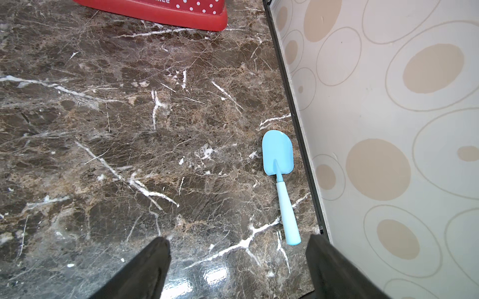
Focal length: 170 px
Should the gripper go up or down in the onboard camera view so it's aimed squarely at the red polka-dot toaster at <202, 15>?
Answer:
Up
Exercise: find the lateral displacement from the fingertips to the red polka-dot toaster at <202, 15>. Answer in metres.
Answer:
Left: 0.076 m
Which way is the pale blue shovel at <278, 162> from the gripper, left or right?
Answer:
Right
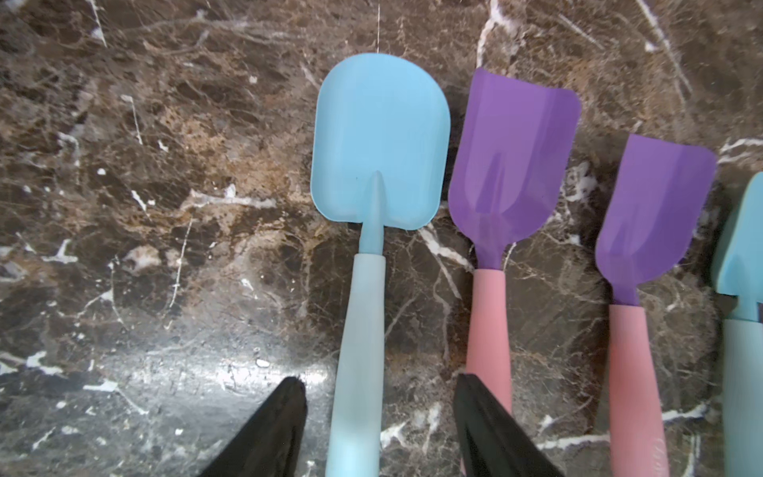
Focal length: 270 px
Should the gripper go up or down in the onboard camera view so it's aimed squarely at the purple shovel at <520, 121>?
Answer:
Up
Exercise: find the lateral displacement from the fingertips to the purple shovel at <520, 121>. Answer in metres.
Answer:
Right: 0.078 m
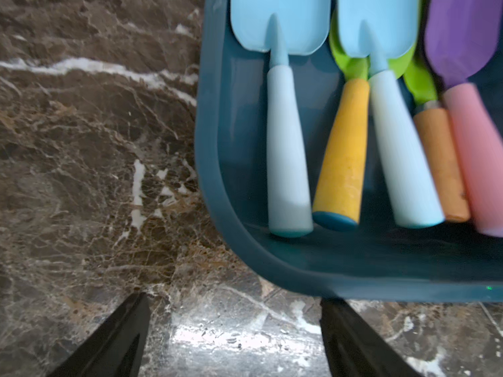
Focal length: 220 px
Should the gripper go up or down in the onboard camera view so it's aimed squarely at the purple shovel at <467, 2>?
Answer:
Up
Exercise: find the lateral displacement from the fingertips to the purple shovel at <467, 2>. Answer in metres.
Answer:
Right: 0.188 m
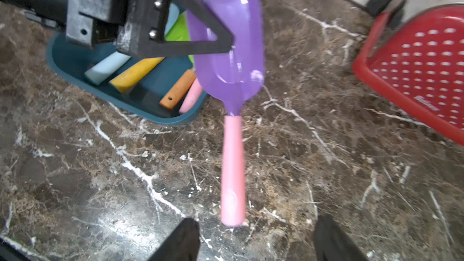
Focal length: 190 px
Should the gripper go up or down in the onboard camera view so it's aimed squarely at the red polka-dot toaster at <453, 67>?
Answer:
Up
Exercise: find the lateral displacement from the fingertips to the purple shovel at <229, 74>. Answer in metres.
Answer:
Left: 0.028 m
